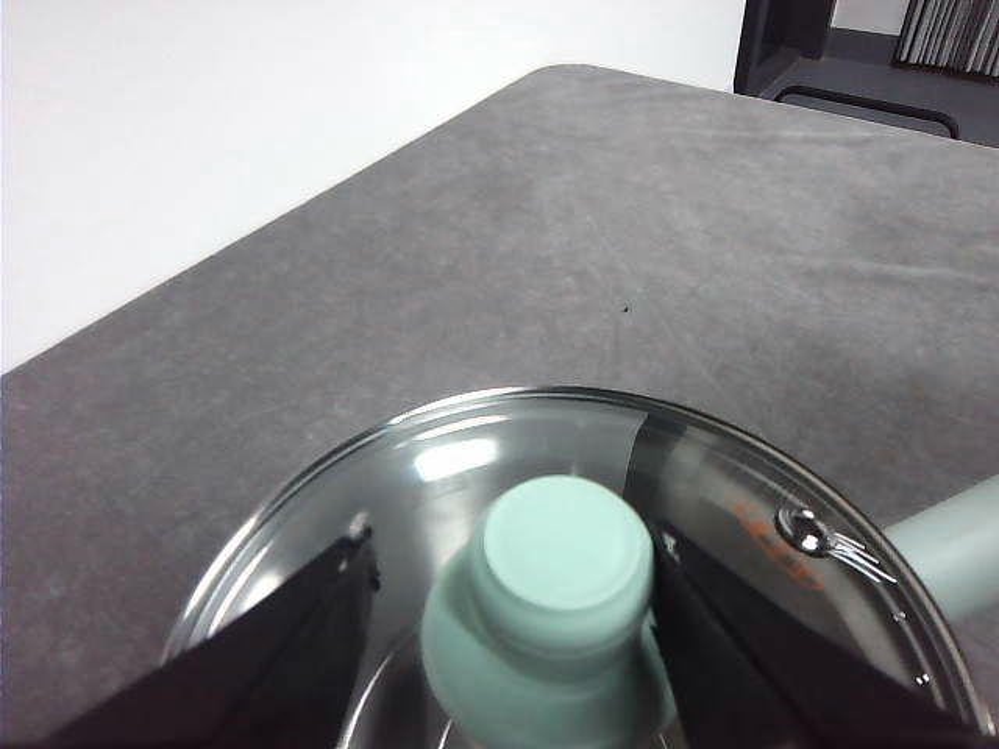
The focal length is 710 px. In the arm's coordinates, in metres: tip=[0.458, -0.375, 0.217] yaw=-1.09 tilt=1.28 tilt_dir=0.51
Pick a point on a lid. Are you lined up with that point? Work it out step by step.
Lid: pixel (425, 472)
Where the gripper would land if it went straight down: (517, 545)
Error right in the image ≈ -0.028 m
Error up in the image ≈ 0.056 m
Image right, in the arm's axes = (cos(yaw), sin(yaw)) = (cos(-1.09), sin(-1.09)) = (0.462, -0.887)
Image up, in the arm's axes = (-sin(yaw), cos(yaw)) = (0.887, 0.462)
Move = error right × image right + error up × image up = -0.028 × (0.462, -0.887) + 0.056 × (0.887, 0.462) = (0.037, 0.051) m
Target = tip + move = (0.458, -0.375) + (0.037, 0.051) = (0.495, -0.324) m
Distance to move = √(0.037² + 0.051²) = 0.063 m
Lined up (within 0.02 m)? 0.063 ≥ 0.02, so no
